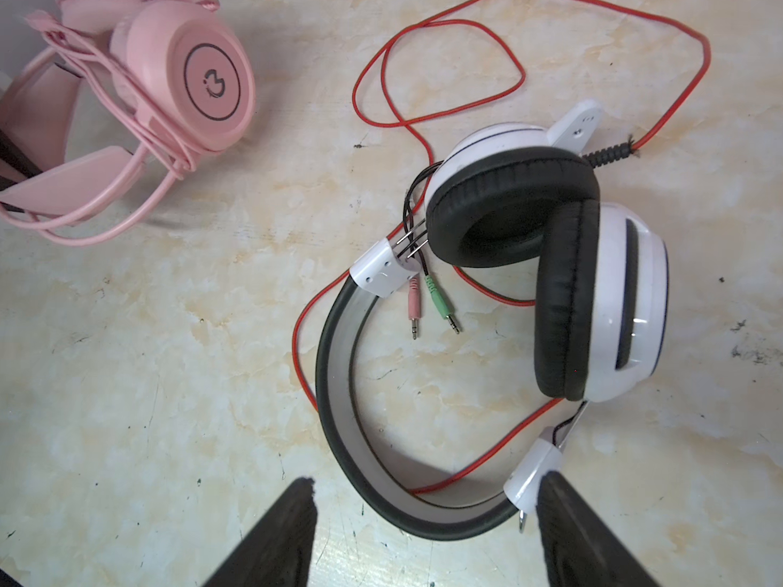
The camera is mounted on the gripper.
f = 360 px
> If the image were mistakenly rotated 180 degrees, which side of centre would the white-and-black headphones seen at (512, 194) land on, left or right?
left
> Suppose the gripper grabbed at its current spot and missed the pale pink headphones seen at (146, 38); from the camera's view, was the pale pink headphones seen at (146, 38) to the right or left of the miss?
left
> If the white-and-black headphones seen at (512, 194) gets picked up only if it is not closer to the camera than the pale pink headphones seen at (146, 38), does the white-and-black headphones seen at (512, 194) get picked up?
no
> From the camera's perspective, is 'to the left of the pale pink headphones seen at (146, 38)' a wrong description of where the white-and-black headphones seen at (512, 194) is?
yes
